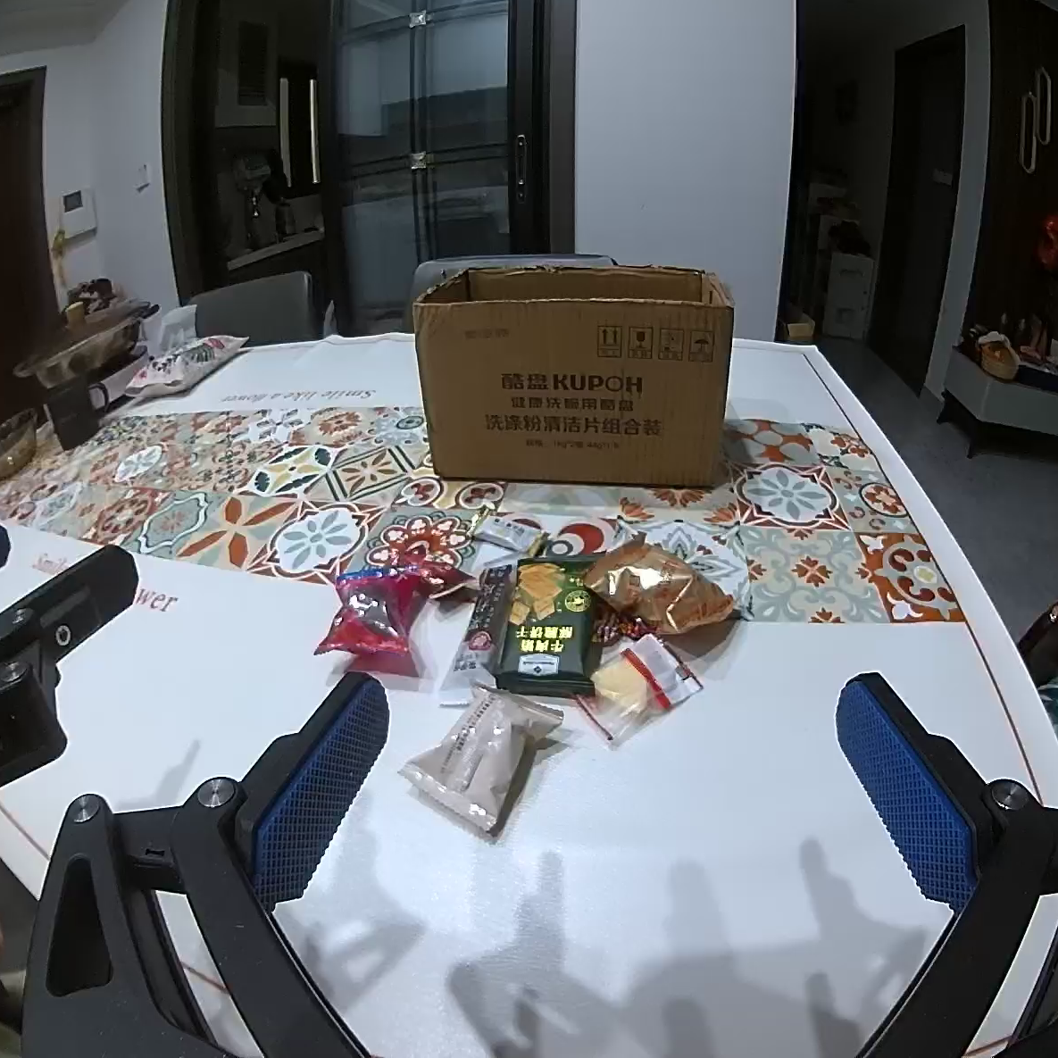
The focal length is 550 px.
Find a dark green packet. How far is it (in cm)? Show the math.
Location: (547, 653)
Endpoints: (506, 627), (594, 627)
Apparent size = 594 − 506 = 88 px
Actual size ≈ 4.7 cm
Depth = focal length × actual size / apparent size = 550 × 4.7 / 88 = 29.4 cm
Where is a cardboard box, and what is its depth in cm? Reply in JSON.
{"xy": [552, 374], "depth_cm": 38.8}
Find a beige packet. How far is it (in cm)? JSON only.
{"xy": [468, 773], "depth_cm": 21.9}
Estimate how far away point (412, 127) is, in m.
1.320
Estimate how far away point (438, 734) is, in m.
0.255
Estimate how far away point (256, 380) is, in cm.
69.1
